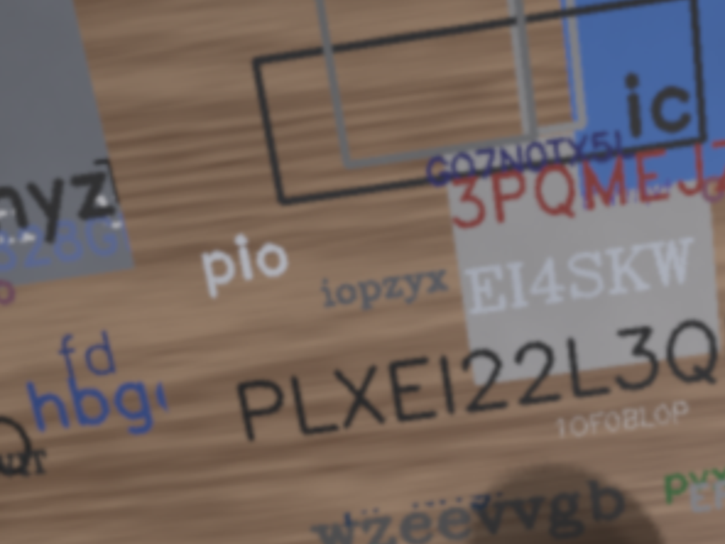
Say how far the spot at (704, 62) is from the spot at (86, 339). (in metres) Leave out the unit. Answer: 0.196
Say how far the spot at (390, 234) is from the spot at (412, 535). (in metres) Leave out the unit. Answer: 0.095
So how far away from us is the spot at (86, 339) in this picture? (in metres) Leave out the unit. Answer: 0.283
